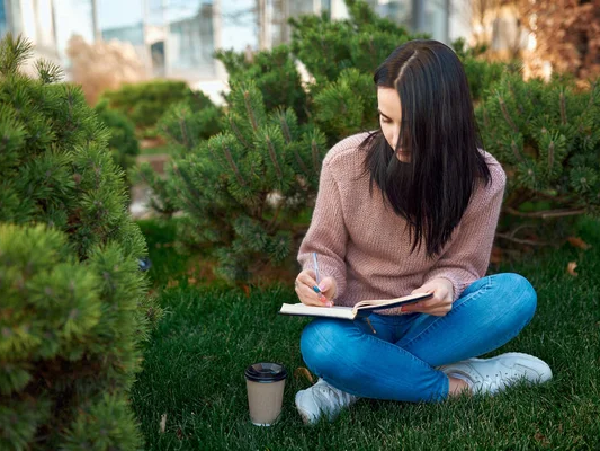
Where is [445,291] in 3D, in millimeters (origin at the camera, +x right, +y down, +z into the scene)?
(408, 185, 1857)

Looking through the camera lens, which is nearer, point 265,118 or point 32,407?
point 32,407

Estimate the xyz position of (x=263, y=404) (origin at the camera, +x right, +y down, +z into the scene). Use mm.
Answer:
(-102, 508, 1882)

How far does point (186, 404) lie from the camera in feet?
6.65

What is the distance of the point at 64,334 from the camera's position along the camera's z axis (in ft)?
3.72

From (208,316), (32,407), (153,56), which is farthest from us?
(153,56)

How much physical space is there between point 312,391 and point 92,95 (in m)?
9.05

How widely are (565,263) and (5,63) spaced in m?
2.58

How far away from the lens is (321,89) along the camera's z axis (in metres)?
3.03

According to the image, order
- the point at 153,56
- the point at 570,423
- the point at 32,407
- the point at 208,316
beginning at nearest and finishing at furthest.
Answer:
the point at 32,407 → the point at 570,423 → the point at 208,316 → the point at 153,56

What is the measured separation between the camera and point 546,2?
4.31m

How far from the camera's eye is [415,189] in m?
2.00

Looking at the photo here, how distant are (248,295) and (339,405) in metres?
1.05

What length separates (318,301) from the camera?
6.30 feet

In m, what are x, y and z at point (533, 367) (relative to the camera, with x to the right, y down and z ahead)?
(0.74, 0.45, 2.10)

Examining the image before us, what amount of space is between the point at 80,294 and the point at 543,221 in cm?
277

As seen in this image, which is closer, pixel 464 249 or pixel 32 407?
pixel 32 407

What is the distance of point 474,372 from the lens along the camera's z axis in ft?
6.94

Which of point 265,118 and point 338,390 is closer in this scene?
point 338,390

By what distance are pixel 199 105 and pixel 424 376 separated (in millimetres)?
2260

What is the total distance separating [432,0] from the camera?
428 inches

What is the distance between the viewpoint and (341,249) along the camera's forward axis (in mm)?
2191

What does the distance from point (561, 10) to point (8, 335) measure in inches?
163
